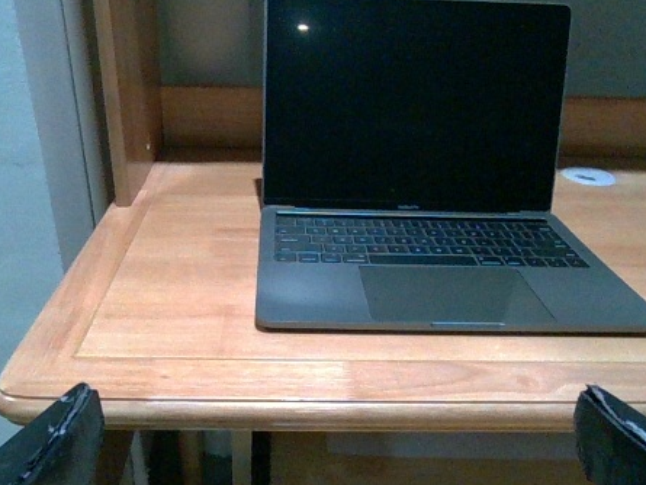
### Between the surface at (150, 352) and the laptop at (436, 219), which is further from where the shot was taken?
The laptop at (436, 219).

### Need to know if the surface at (434, 359) is further from the camera than the surface at (622, 466). Write 1 for yes and 0 for no.
1

### Depth comparison between the surface at (603, 339) and the surface at (13, 365): which is farther?
The surface at (603, 339).

### Estimate how far from the lens the surface at (116, 32) is.
About 534 millimeters.

